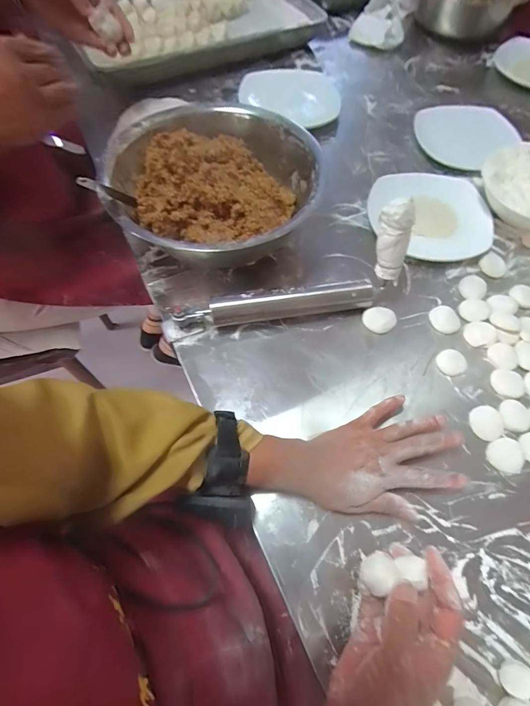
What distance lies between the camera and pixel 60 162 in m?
0.787

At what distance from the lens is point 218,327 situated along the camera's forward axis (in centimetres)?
46.1

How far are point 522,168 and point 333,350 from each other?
15.32 inches

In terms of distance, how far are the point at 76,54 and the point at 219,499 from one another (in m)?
0.831

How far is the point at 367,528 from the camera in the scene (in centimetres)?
33.1

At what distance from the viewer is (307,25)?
0.790 meters

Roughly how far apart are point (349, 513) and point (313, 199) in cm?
37.6

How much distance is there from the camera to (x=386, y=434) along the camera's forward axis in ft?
1.136

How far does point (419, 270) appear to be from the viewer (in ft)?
1.630

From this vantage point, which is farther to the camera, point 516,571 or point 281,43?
point 281,43

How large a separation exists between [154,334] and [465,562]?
100.7cm

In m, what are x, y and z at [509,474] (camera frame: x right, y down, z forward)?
(0.268, 0.134, 0.350)

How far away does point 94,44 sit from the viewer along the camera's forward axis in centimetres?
62.8

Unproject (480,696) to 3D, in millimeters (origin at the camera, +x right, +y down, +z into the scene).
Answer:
(186, 297, 258)

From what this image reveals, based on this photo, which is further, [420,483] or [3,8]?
[3,8]

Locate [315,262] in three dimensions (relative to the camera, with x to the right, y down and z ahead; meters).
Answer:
(0.076, -0.124, 0.516)

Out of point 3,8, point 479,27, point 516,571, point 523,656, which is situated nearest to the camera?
point 523,656

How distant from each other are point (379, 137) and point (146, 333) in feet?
2.658

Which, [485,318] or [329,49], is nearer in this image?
[485,318]

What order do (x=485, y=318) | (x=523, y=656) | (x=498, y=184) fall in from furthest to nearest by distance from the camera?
(x=498, y=184) → (x=485, y=318) → (x=523, y=656)

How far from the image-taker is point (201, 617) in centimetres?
29.2

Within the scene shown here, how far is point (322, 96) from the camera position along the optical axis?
720mm

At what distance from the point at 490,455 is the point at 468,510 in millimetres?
68
